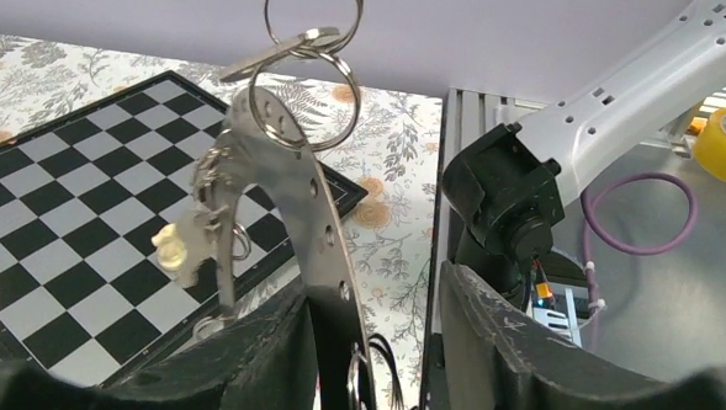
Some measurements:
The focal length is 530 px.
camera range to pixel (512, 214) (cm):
37
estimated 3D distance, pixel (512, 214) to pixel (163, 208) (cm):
32
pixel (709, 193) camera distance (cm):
60
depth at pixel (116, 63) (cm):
71
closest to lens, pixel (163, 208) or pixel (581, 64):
pixel (163, 208)
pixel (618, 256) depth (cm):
52
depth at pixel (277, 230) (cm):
49
